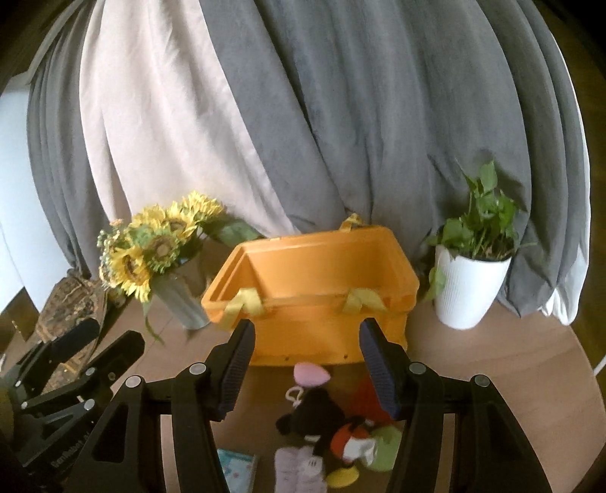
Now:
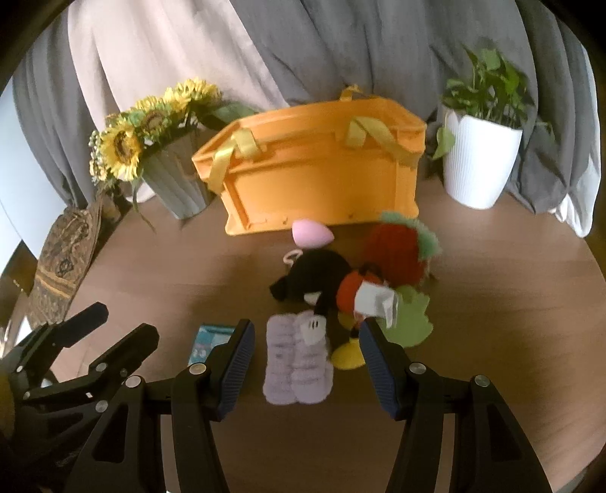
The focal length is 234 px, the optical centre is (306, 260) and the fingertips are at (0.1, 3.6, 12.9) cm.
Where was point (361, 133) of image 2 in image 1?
[358, 304]
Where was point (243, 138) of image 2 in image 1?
[250, 298]
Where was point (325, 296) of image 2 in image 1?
[322, 441]
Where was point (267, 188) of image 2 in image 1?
[271, 333]
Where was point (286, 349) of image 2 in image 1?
[291, 475]
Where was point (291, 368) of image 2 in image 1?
[295, 488]
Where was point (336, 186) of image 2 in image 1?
[333, 336]
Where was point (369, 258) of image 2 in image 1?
[358, 408]
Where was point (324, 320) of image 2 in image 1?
[321, 459]
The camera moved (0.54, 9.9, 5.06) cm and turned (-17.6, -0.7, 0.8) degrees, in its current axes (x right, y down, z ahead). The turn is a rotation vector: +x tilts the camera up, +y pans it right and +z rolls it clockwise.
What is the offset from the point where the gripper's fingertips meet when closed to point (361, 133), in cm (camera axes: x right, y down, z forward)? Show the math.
Match in image 1: (358, 304)
Lens distortion: too large to triangulate
Estimated depth: about 21.0 cm
Right of the camera: about 5.7 cm
Down from the camera: about -13.1 cm
Offset = (right, down, depth) - fingertips = (5.7, -13.1, 21.0) - (0.1, 3.6, 12.9) = (5.6, -16.7, 8.1) cm
Would the fingertips close on that exact spot? no
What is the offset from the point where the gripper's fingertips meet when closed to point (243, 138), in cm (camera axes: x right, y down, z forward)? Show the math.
Match in image 1: (250, 298)
Lens distortion: too large to triangulate
Estimated depth: about 23.0 cm
Right of the camera: about -7.1 cm
Down from the camera: about -13.8 cm
Offset = (right, down, depth) - fingertips = (-7.1, -13.8, 23.0) - (0.1, 3.6, 12.9) = (-7.2, -17.4, 10.1) cm
Would the fingertips close on that exact spot? no
